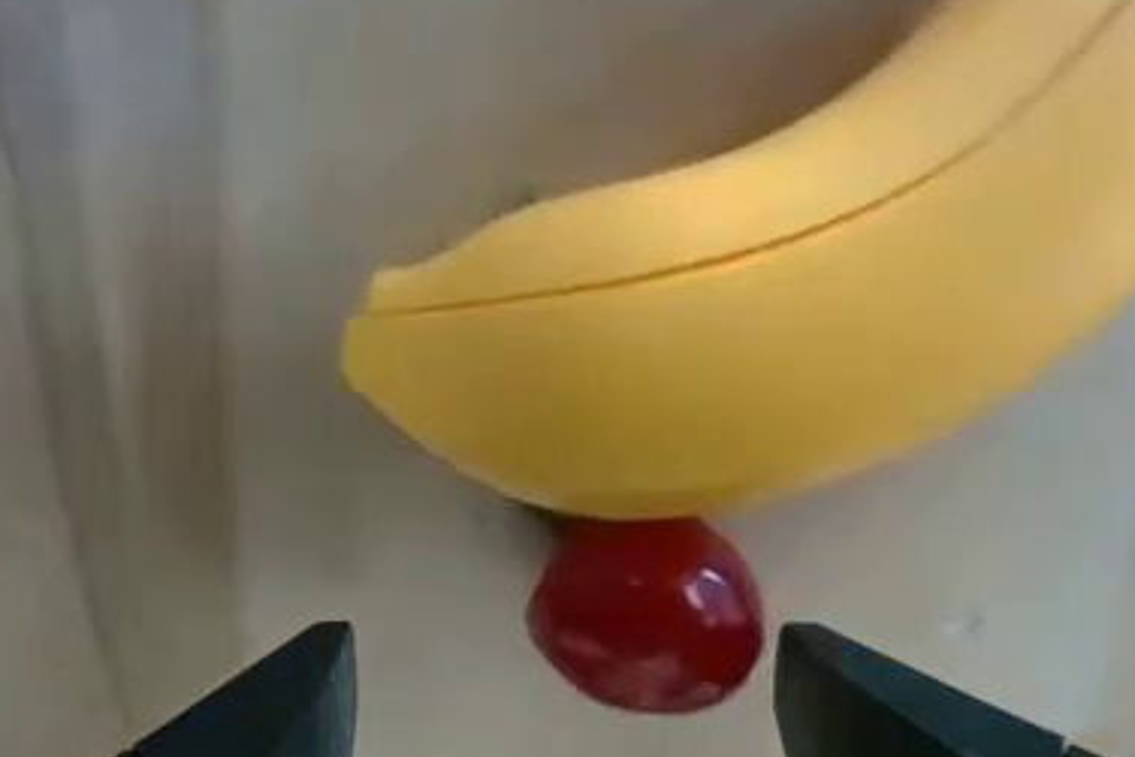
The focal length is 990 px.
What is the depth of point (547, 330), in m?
0.088
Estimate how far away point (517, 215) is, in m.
0.092
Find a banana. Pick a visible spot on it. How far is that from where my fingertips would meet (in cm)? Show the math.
Where the fingertips would meet: pixel (597, 668), depth ≈ 10.9 cm
Banana: pixel (735, 321), depth ≈ 8.6 cm
Ahead = object depth - fingertip depth = 8.6 - 10.9 = -2.3 cm
Right of the fingertips ≈ 1.0 cm
Down from the fingertips ≈ -3.4 cm
Straight-line distance = √(ahead² + right² + down²) = √((-2.3)² + 1.0² + (-3.4)²) = 4.2 cm
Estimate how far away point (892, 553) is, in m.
0.132
